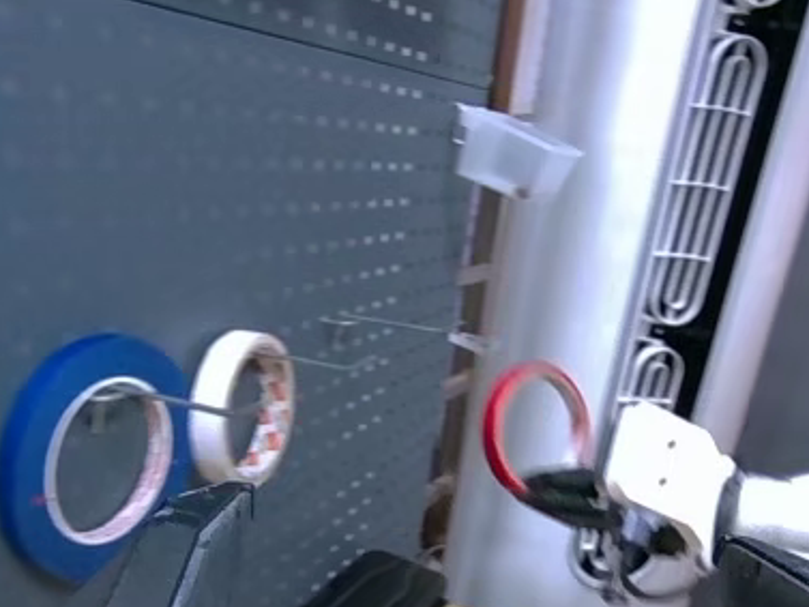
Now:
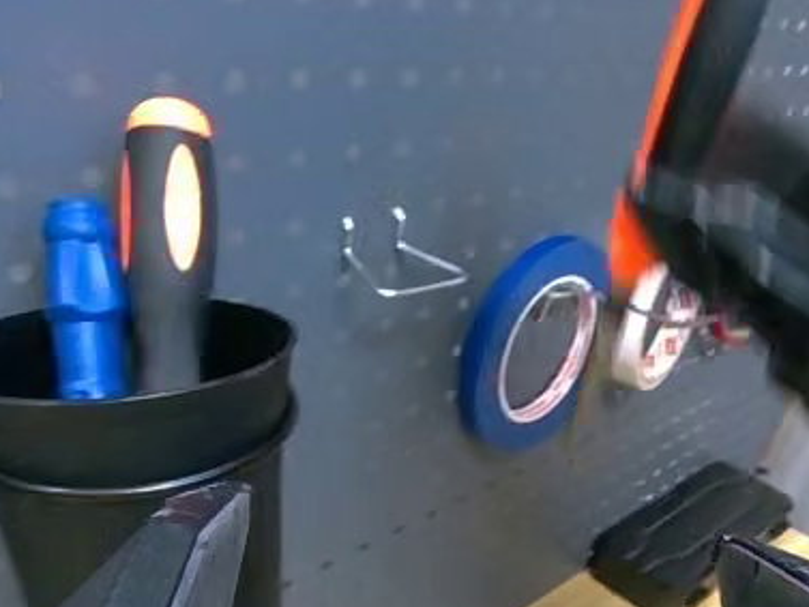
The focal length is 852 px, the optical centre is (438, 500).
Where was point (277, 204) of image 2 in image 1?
out of view
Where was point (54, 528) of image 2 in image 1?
out of view
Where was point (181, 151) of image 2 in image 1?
out of view
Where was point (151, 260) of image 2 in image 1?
out of view
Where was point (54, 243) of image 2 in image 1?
out of view
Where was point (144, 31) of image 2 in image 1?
out of view
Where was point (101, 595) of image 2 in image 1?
on the gripper
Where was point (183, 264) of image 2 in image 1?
out of view
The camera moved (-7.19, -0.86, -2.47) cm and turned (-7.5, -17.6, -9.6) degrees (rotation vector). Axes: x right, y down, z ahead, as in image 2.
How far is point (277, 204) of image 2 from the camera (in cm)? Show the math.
Same point in image 1: out of view, so can't triangulate
Depth ≈ 29.2 cm
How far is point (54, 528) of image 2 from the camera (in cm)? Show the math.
Same point in image 1: out of view, so can't triangulate
Depth ≈ 18.2 cm
